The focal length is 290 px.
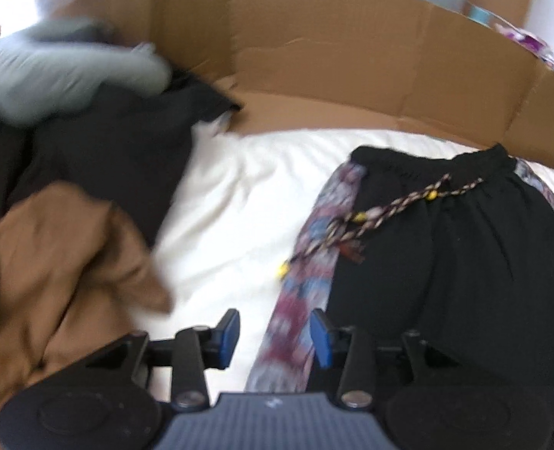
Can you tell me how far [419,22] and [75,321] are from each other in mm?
537

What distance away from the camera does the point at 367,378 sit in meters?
0.063

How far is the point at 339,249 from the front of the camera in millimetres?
240

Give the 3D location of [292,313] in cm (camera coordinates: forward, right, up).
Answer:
(21.5, 1.2, -7.0)

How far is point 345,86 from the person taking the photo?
427mm

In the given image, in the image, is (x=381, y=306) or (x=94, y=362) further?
(x=381, y=306)

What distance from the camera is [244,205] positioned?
0.941 ft

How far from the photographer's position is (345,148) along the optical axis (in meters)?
0.346

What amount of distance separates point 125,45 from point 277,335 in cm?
44.0

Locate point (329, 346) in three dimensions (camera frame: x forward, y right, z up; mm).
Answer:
(96, 20, -45)

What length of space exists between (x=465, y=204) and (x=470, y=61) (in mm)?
249

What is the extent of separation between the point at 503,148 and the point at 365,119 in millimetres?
244

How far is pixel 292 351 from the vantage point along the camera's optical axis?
199mm

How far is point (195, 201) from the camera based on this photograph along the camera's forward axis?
276 millimetres

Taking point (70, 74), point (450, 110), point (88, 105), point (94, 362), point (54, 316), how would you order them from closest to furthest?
point (94, 362), point (54, 316), point (70, 74), point (88, 105), point (450, 110)

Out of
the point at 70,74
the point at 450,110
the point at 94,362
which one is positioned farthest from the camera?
the point at 450,110

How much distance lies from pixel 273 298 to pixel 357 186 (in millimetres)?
142

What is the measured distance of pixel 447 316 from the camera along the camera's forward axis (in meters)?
0.209

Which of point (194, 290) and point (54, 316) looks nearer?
point (54, 316)

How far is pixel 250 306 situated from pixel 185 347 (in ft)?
0.503

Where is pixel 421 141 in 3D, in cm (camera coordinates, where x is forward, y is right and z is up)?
(37.2, 21.7, 12.9)

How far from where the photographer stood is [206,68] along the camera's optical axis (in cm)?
46.4

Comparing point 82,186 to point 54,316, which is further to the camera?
point 82,186
